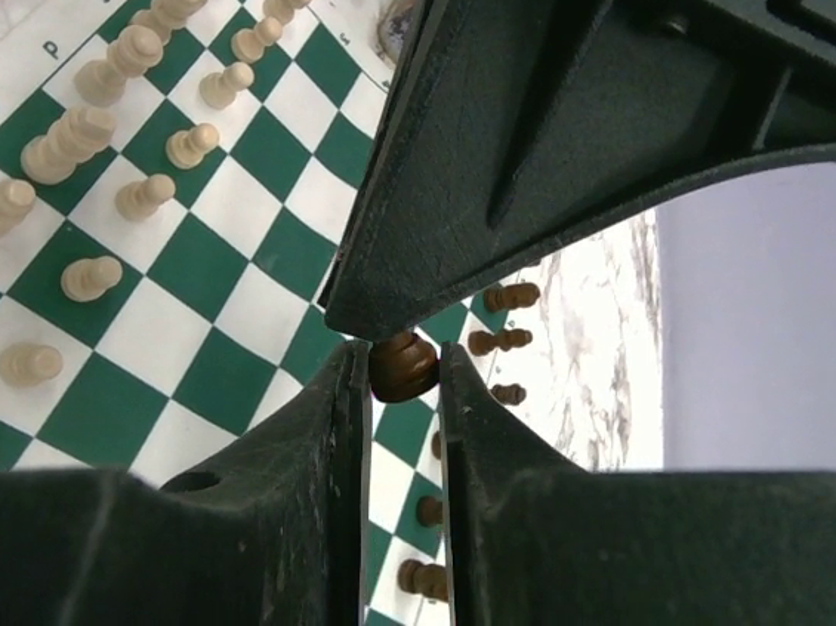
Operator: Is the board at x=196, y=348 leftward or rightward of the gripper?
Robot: left
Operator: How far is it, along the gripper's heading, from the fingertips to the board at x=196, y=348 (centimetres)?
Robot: 7 centimetres
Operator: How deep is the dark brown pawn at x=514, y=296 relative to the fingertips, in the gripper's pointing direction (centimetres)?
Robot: 18 centimetres
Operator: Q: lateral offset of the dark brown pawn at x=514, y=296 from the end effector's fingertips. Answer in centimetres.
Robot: right by 6 centimetres
